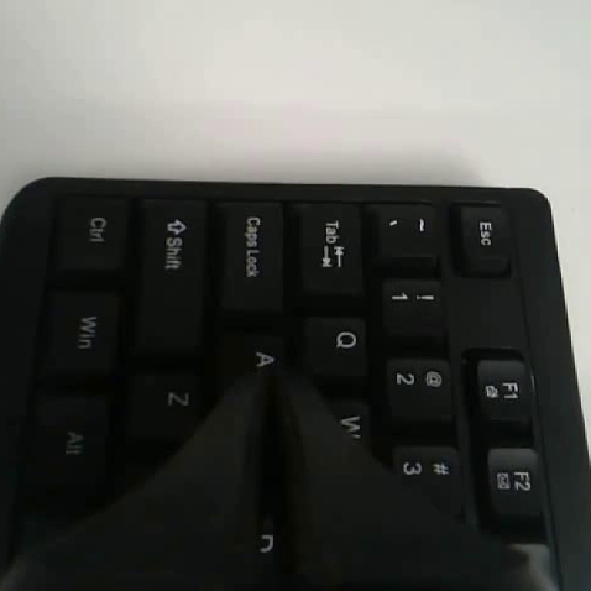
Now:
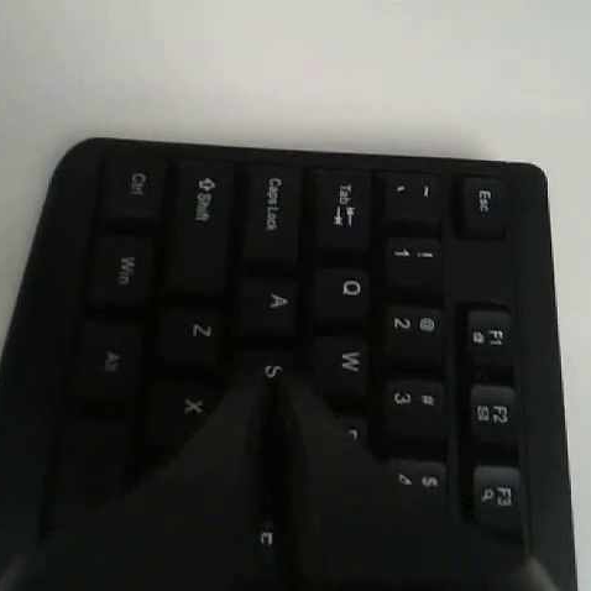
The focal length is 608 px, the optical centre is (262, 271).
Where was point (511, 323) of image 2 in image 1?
[525, 372]
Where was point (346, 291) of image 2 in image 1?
[340, 344]
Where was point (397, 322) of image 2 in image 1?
[400, 377]
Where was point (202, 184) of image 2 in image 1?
[171, 227]
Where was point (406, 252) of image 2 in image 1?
[404, 296]
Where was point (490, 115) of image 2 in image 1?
[482, 135]
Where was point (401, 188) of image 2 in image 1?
[393, 222]
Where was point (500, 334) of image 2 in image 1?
[515, 387]
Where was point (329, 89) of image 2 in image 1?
[307, 113]
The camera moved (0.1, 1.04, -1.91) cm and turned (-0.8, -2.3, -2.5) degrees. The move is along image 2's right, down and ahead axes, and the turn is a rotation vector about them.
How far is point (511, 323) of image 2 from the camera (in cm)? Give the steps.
Same point in image 1: (525, 372)
Lens distortion: small
Corrected for the turn = (525, 372) rotated by (0.8, 2.3, 2.5) degrees = (549, 377)
Parallax in y = 377 − 323 = 54 px
Pixels from centre = 377 − 271 = 106 px
Depth = (focal length × move down − pixels from centre × move ahead) ÷ parallax = (608 × 1.04 − 106 × (-1.91)) ÷ 54 = (632.32 − (-202.46)) ÷ 54 = 834.78 ÷ 54 = 15.5 cm
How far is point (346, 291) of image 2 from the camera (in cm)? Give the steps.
Same point in image 1: (340, 344)
Lens distortion: small
Corrected for the turn = (340, 344) rotated by (0.8, 2.3, 2.5) degrees = (362, 340)
Parallax in y = 340 − 291 = 49 px
Pixels from centre = 340 − 271 = 69 px
Depth = (focal length × move down − pixels from centre × move ahead) ÷ parallax = (608 × 1.04 − 69 × (-1.91)) ÷ 49 = (632.32 − (-131.79)) ÷ 49 = 764.11 ÷ 49 = 15.6 cm
